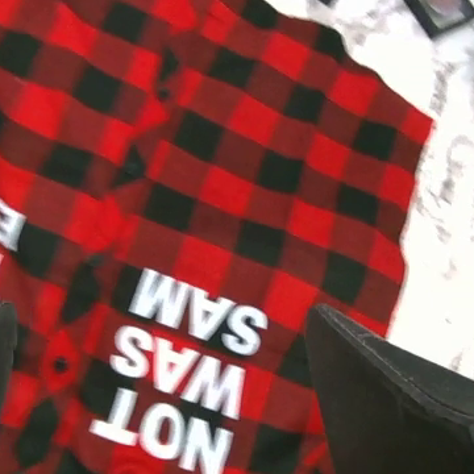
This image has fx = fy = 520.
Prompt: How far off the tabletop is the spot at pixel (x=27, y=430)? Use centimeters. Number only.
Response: 3

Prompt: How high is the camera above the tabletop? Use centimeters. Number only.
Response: 40

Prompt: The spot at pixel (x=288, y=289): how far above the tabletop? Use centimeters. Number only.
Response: 3

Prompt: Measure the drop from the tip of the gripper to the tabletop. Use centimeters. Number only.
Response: 25

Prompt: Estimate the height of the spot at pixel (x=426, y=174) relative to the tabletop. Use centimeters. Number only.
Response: 0

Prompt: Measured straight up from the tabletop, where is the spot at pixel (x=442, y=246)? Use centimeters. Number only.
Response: 0

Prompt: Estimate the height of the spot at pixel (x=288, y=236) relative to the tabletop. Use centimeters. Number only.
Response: 2

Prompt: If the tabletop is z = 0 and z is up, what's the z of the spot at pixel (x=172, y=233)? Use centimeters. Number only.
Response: 2

